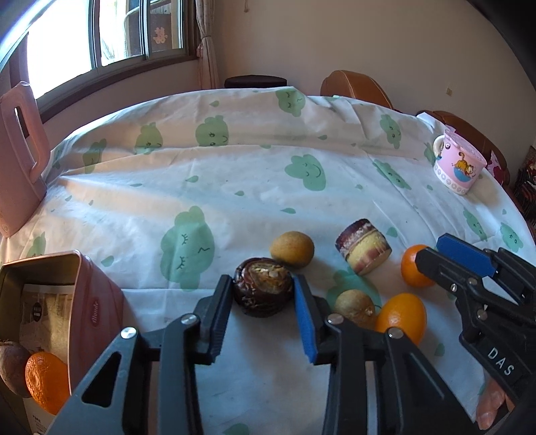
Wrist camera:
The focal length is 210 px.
Tell me if the dark brown round fruit would slide into a 20 mm opening without touching the sides.
Answer: no
Can you tell me whether the cloud-patterned tablecloth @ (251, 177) or the dark brown round fruit is closer to the camera?
Answer: The dark brown round fruit is closer to the camera.
